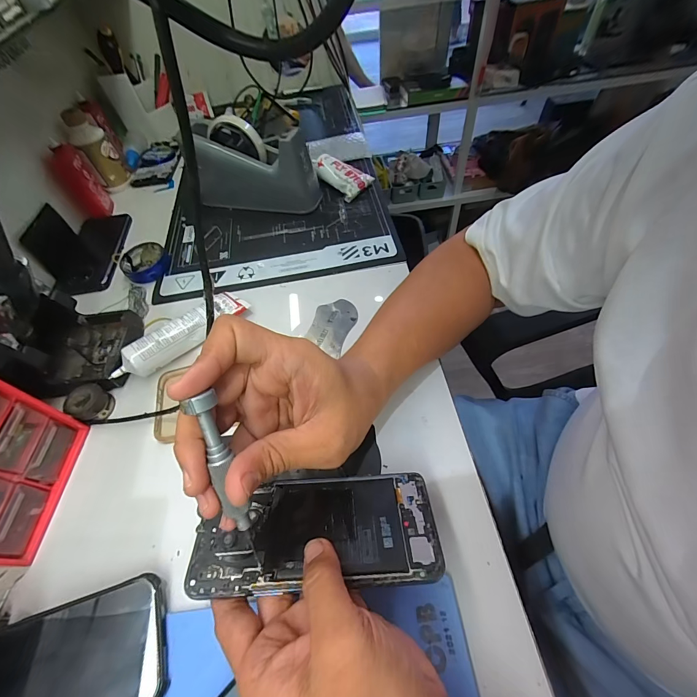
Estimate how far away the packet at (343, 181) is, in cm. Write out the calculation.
Opposite edges: (320, 155), (362, 192)
True size across the line of sight ≈ 8.9 cm
Apparent size = √((362 - 320)² + (192 - 155)²) = 56 px
Focal length ≈ 340 px
Distance = focal length · true size / apparent size = 340 · 8.9 / 56 = 54.0 cm
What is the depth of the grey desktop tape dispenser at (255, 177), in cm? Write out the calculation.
Opposite edges: (198, 174), (316, 174)
True size across the line of sight ≈ 17.6 cm
Apparent size = 316 - 198 = 118 px
Distance = focal length · true size / apparent size = 340 · 17.6 / 118 = 50.7 cm
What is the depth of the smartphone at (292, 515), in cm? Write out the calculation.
Opposite edges: (193, 544), (436, 525)
True size across the line of sight ≈ 16.6 cm
Apparent size = √((436 - 193)² + (544 - 525)²) = 244 px
Distance = focal length · true size / apparent size = 340 · 16.6 / 244 = 23.1 cm
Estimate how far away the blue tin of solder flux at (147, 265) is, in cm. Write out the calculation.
Opposite edges: (119, 263), (168, 263)
True size across the line of sight ≈ 6.8 cm
Apparent size = 168 - 119 = 49 px
Distance = focal length · true size / apparent size = 340 · 6.8 / 49 = 47.2 cm
